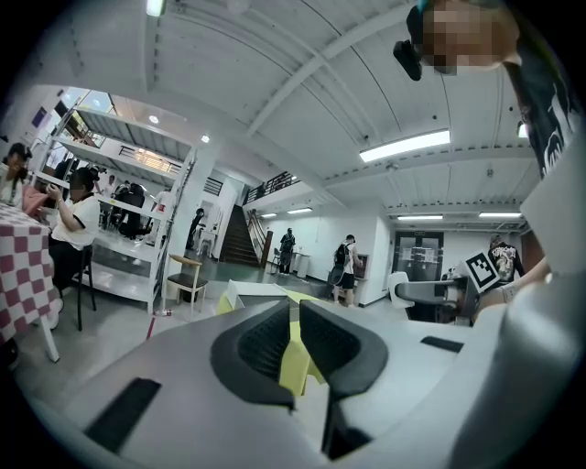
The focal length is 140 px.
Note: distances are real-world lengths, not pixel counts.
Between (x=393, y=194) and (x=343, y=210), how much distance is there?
1.467 metres

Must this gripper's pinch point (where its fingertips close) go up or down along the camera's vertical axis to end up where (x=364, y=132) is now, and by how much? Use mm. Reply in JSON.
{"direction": "up", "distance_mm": 1550}

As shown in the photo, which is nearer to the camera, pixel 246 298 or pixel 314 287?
pixel 246 298

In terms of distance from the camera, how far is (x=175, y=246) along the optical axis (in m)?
1.459

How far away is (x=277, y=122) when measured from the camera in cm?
182.1

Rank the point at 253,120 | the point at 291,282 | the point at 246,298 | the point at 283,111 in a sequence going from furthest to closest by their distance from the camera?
the point at 291,282 → the point at 253,120 → the point at 283,111 → the point at 246,298

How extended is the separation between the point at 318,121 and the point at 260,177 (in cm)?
556.0

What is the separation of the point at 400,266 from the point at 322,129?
536.9 cm

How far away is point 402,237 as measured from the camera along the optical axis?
4640 millimetres

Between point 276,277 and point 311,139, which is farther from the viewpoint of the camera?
point 276,277

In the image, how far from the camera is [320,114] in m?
1.542

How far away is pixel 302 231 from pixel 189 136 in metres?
4.590

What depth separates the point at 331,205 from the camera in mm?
4387

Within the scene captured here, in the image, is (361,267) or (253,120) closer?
(253,120)

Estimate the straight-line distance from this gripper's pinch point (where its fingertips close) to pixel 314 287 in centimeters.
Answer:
339.1

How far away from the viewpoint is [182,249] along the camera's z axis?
5.147 feet

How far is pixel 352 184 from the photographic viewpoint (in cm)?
309.4

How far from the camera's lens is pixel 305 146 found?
7.364ft

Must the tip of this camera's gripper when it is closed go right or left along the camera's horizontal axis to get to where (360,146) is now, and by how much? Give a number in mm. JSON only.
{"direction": "right", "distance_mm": 1092}

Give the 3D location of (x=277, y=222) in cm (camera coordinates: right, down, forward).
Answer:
(-65.0, -52.1, 600.7)

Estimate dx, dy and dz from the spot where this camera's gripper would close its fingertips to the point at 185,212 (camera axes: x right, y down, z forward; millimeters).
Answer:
(-1416, -342, 1432)

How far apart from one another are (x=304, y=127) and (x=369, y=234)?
2.865m

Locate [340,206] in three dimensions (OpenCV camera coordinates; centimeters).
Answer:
(148.4, -86.2, 416.1)

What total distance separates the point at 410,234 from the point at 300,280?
181.77 inches

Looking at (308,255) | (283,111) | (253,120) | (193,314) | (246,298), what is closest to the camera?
(246,298)

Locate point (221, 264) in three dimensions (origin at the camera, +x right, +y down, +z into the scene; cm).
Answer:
(-178.3, 75.5, 318.6)

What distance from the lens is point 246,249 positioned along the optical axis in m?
4.427
